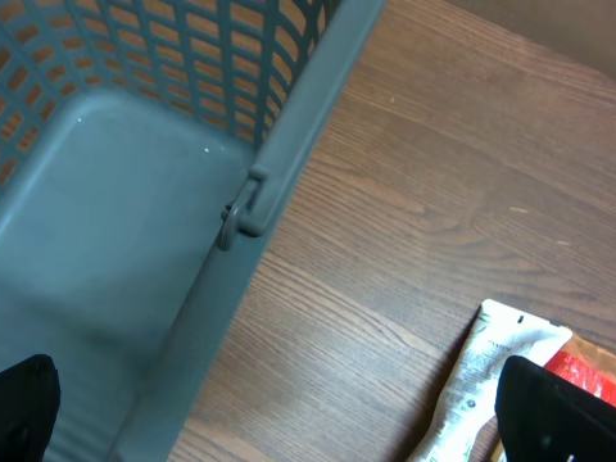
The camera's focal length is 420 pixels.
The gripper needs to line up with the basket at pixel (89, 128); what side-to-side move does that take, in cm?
18.6 left

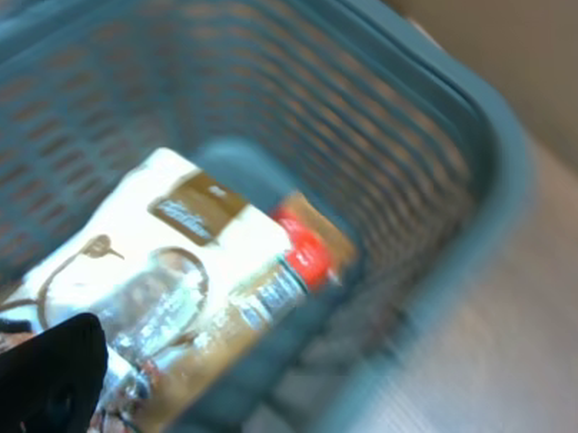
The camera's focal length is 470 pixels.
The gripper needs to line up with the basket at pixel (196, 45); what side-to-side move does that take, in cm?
12.5 left

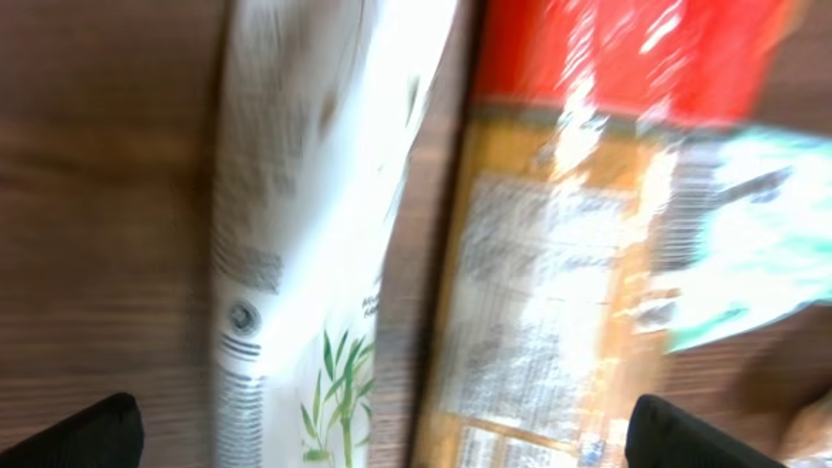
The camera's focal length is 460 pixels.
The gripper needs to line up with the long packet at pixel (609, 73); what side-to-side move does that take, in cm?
6.0 right

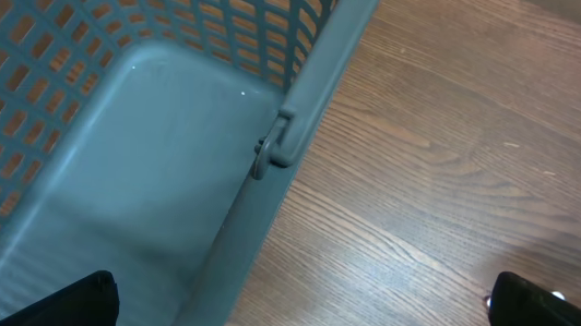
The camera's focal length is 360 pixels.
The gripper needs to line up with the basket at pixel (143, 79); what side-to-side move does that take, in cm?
18.6 left

